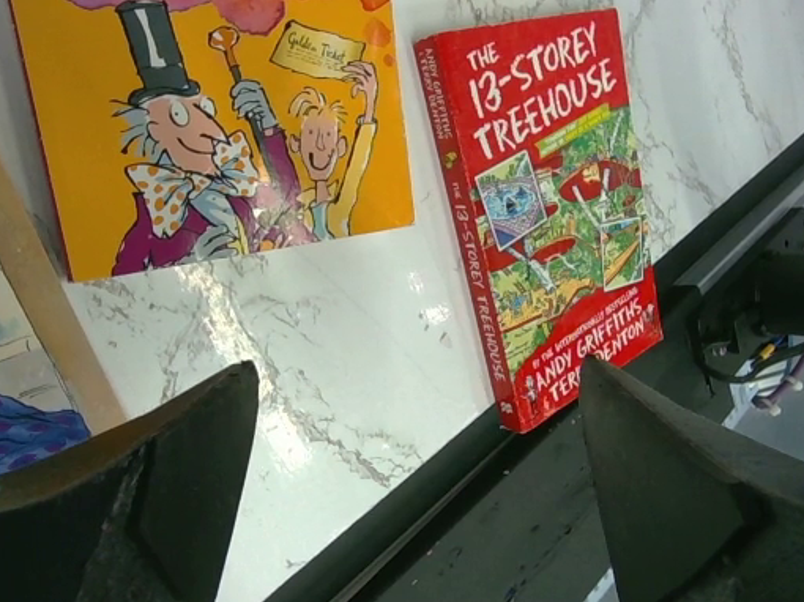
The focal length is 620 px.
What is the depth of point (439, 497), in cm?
31.6
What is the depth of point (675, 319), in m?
0.426
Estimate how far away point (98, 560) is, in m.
0.077
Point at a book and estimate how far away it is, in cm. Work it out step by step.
Location: (528, 95)
Edges: (514, 23), (576, 394)
Span in pixels = √((576 - 514)² + (394 - 23)²) = 376 px
True span ≈ 19.5 cm
Depth = focal length × true span / span in pixels = 620 × 19.5 / 376 = 32.2 cm
